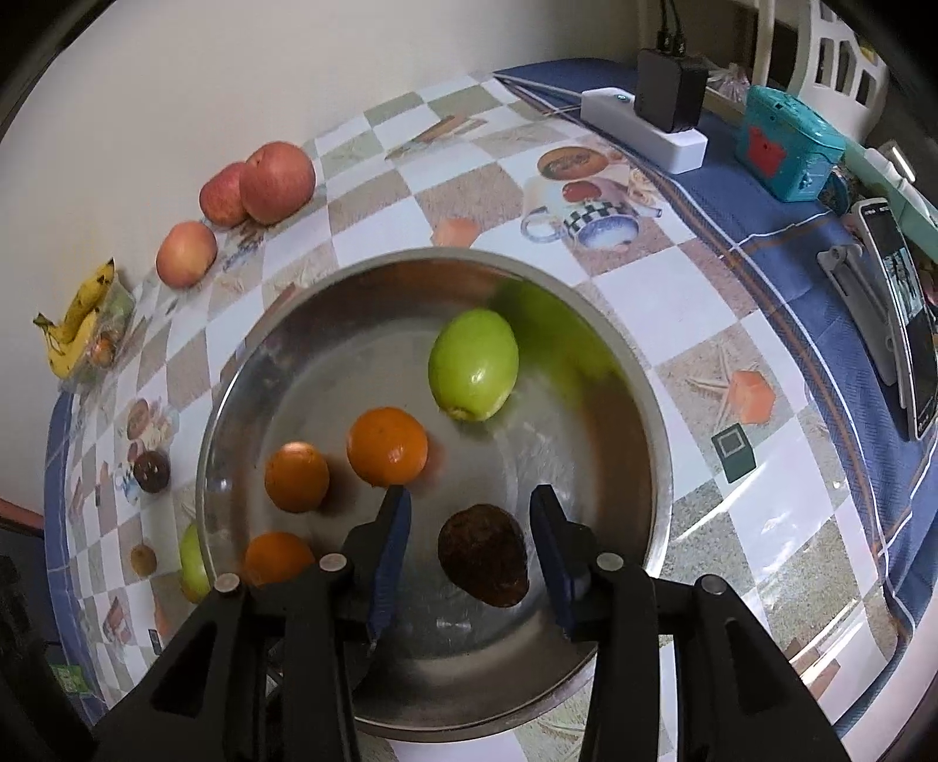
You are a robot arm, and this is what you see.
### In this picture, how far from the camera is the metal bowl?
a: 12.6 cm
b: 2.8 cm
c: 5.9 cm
a: 12.6 cm

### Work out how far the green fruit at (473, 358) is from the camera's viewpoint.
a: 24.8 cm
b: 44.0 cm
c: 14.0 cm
c: 14.0 cm

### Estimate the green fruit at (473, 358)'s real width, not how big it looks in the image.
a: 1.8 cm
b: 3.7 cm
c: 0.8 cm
b: 3.7 cm

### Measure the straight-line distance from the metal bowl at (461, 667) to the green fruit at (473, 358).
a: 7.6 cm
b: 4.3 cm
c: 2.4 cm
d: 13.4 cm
d: 13.4 cm

